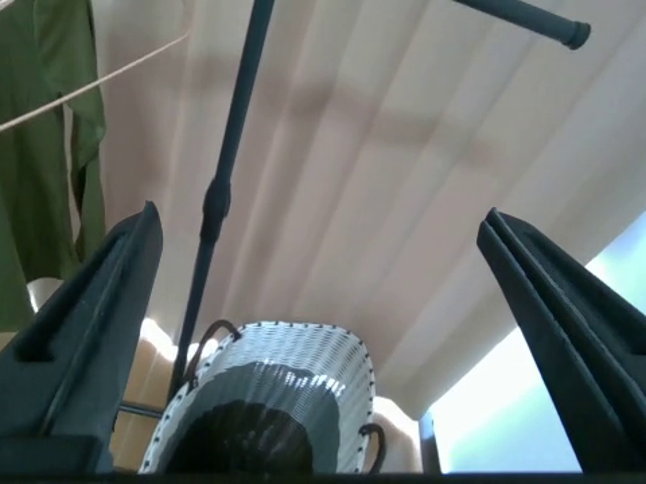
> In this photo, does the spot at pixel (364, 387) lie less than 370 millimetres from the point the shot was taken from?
no
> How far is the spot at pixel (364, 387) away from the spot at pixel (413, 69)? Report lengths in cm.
around 58.1 centimetres
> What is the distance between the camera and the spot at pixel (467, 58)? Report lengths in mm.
around 727 millimetres
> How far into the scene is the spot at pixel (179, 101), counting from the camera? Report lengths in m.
around 0.755 metres
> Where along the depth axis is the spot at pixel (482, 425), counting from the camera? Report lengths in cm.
around 107.0 centimetres
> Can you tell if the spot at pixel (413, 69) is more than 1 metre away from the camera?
no
